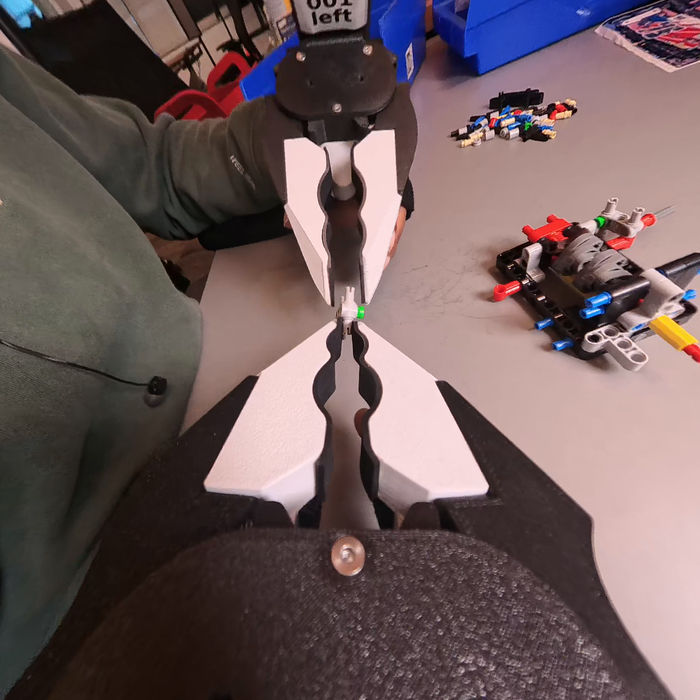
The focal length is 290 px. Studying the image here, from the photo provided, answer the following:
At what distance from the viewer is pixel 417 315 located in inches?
8.36

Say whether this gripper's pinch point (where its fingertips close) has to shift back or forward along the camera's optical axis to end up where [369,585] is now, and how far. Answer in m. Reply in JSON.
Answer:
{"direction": "back", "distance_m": 0.107}

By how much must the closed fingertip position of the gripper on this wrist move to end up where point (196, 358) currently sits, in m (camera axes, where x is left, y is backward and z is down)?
(0.140, -0.115, 0.023)

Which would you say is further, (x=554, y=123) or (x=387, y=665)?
(x=554, y=123)

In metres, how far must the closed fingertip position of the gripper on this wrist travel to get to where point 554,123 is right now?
0.31

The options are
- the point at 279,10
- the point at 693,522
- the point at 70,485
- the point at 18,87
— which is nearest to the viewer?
the point at 693,522

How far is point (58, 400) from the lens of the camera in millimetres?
167

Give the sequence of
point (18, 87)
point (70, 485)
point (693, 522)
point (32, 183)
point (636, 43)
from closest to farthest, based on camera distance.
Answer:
1. point (693, 522)
2. point (70, 485)
3. point (32, 183)
4. point (18, 87)
5. point (636, 43)

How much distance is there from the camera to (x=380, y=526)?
0.15 metres

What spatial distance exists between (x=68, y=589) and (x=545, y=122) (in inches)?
20.30

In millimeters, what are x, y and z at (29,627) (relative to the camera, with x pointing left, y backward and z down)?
(178, -163, 154)

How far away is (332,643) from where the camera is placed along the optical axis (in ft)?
0.13

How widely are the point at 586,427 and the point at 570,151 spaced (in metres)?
0.25

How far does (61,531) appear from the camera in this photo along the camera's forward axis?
0.541ft

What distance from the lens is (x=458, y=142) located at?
1.063 ft

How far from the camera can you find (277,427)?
0.256ft

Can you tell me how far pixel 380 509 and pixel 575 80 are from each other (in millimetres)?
458

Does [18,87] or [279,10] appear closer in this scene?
[18,87]

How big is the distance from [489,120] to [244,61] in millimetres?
1092

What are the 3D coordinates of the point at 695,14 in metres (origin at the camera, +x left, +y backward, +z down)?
(-0.354, -0.301, -0.344)

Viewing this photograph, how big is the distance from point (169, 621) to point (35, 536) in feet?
0.61

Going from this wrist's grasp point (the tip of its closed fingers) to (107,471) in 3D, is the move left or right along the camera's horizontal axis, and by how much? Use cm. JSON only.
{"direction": "left", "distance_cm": 15.4}

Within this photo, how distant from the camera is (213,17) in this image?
379.3cm

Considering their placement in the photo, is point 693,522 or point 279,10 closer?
point 693,522

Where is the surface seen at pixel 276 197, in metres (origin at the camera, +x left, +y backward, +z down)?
(0.081, -0.324, -0.168)

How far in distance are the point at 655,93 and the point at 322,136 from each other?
304 millimetres

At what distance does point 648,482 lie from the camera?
123mm
